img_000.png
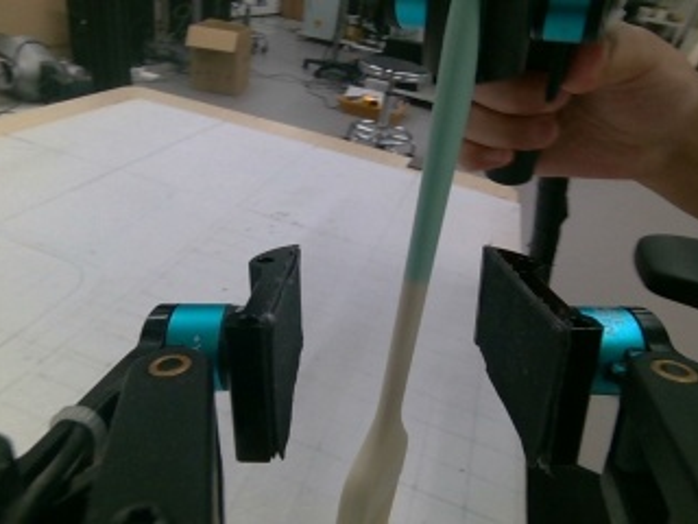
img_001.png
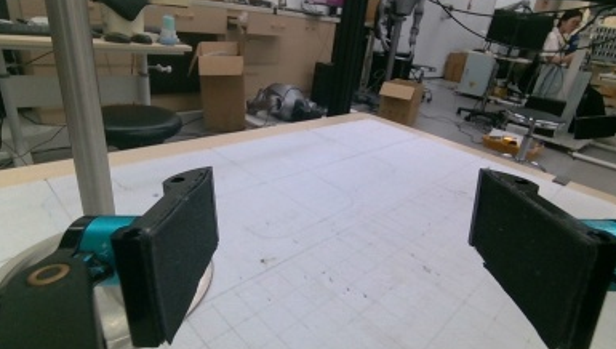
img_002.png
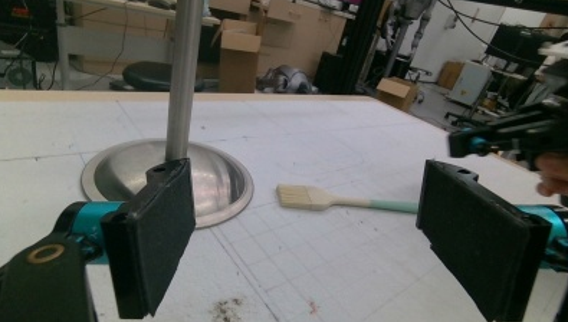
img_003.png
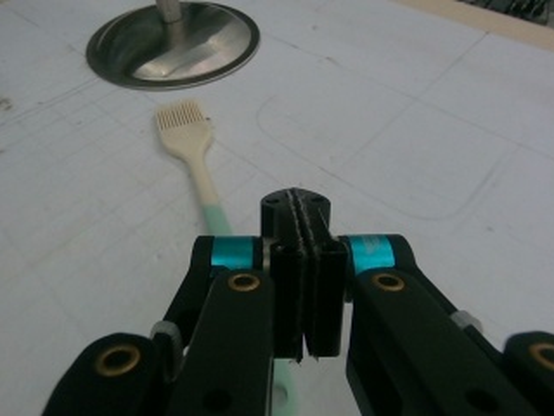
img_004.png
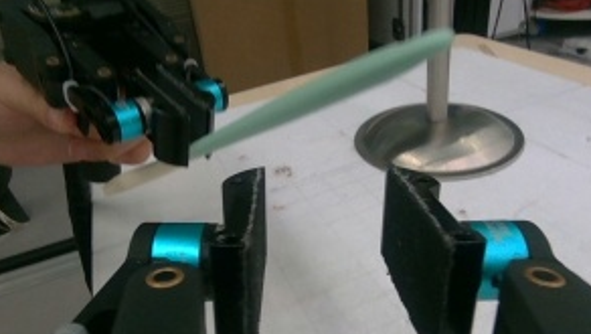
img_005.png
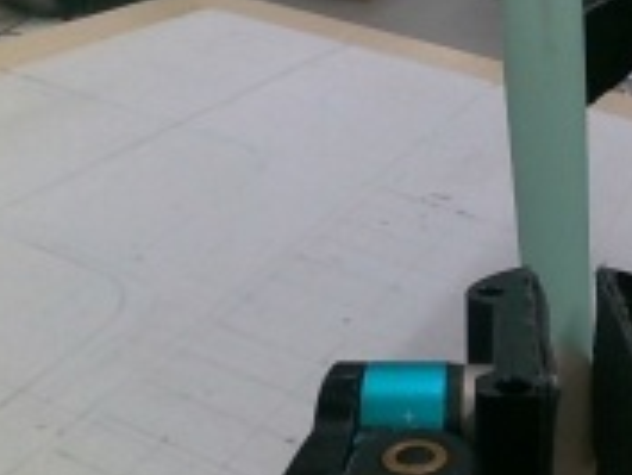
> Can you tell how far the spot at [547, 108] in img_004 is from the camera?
44.0 centimetres.
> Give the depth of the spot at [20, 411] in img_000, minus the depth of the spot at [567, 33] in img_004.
-246.3 centimetres.
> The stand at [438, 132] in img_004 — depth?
41.0 centimetres.
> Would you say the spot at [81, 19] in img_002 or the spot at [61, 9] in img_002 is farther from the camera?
The spot at [81, 19] in img_002.
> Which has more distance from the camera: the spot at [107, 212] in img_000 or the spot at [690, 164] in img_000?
The spot at [107, 212] in img_000.
